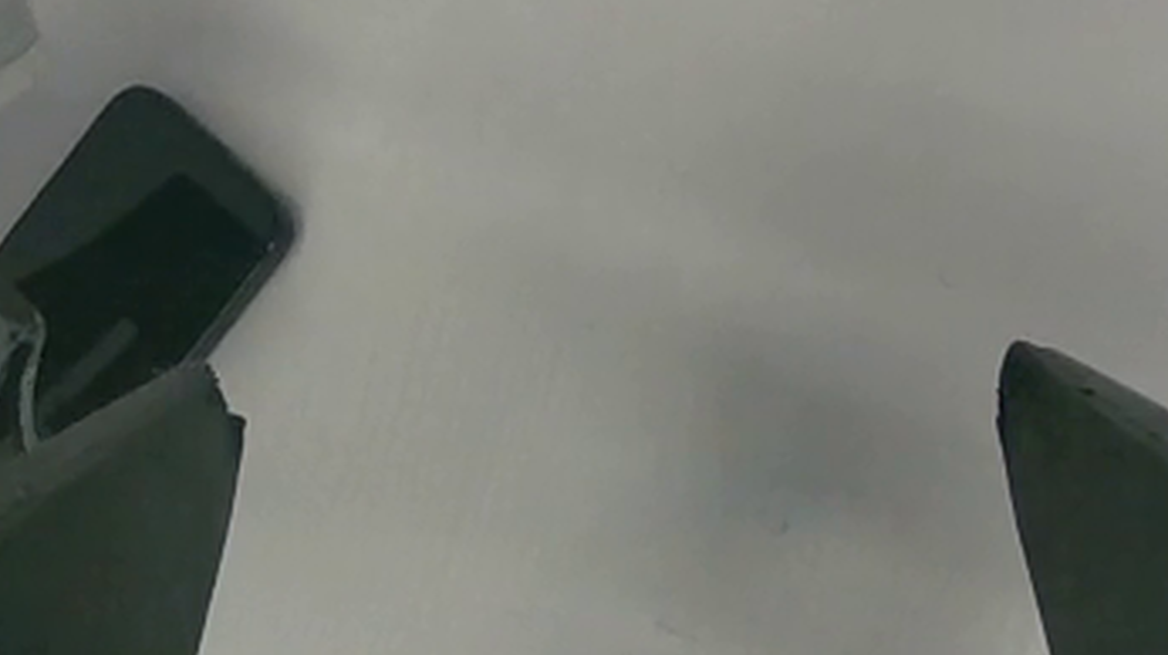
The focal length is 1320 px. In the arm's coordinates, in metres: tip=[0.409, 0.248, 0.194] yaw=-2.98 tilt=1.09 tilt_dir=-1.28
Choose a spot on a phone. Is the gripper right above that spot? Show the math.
Phone: at (153, 244)
Where the gripper would land: (806, 434)
Gap right in the image ≈ -0.176 m
Gap up in the image ≈ 0.053 m
Image right, in the arm's axes = (cos(yaw), sin(yaw)) = (cos(-2.98), sin(-2.98)) = (-0.987, -0.161)
Image up, in the arm's axes = (-sin(yaw), cos(yaw)) = (0.161, -0.987)
Move = gap right × image right + gap up × image up = -0.176 × (-0.987, -0.161) + 0.053 × (0.161, -0.987) = (0.182, -0.024) m
Target = tip + move = (0.409, 0.248) + (0.182, -0.024) = (0.591, 0.224) m
Distance to move = √(0.182² + (-0.024)²) = 0.184 m
Lined up (within 0.02 m)? 0.184 ≥ 0.02, so no
